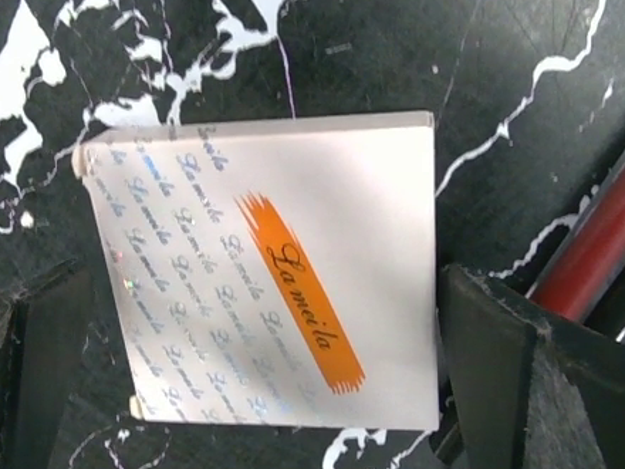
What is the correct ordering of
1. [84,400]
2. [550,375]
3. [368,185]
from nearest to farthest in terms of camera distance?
[550,375] → [368,185] → [84,400]

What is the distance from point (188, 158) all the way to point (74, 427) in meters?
0.109

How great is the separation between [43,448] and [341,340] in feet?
0.224

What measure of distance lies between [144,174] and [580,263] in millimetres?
98

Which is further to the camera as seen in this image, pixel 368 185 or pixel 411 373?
pixel 411 373

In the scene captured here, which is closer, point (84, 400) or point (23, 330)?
point (23, 330)

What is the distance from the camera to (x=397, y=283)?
0.141 m

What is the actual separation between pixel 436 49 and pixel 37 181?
0.106 meters

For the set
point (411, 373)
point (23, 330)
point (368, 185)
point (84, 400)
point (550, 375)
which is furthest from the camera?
point (84, 400)

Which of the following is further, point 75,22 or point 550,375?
point 75,22

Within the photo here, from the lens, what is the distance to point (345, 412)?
0.160 metres

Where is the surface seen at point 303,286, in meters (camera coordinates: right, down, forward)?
(-0.002, 0.012, 0.144)

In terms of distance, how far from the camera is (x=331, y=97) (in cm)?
14.0

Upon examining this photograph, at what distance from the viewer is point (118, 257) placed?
14.5cm

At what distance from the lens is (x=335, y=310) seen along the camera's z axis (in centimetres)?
14.6

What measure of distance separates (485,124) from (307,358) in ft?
0.229

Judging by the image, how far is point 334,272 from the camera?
0.141 meters

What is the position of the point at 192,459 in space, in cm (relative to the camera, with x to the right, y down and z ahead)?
(-3.7, 6.9, 19.1)

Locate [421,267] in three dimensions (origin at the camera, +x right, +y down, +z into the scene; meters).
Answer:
(0.024, 0.007, 0.138)

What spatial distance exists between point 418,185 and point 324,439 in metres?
0.088

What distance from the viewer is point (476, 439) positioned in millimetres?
124

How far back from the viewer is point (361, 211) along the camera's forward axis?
0.133m

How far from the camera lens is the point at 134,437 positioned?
0.626ft
